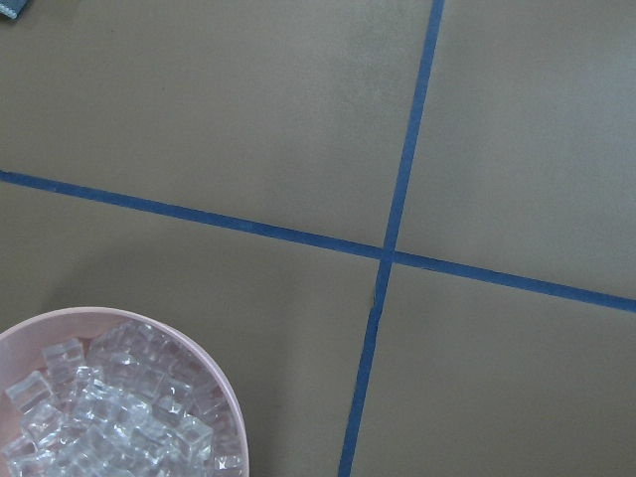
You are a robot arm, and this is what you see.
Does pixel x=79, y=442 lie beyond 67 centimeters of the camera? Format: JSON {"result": false}
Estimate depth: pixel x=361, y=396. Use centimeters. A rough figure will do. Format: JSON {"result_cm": 38}
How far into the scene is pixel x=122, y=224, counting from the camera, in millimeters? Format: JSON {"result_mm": 391}
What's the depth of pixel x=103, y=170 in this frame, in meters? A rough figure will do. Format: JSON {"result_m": 0.40}
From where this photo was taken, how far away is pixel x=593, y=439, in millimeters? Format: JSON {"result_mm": 369}
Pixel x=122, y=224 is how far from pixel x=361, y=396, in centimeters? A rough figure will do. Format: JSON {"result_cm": 25}
